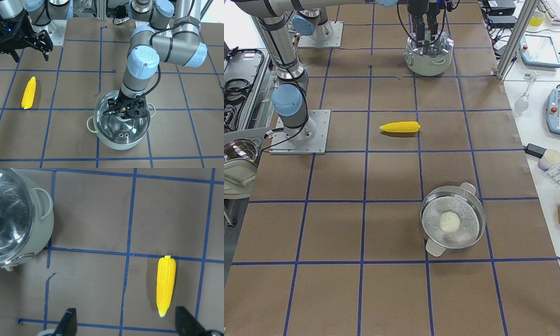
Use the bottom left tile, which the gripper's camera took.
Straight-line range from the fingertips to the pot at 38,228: 302 mm.
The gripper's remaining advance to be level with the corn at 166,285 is 296 mm.
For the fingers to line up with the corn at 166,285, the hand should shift 137 mm right.
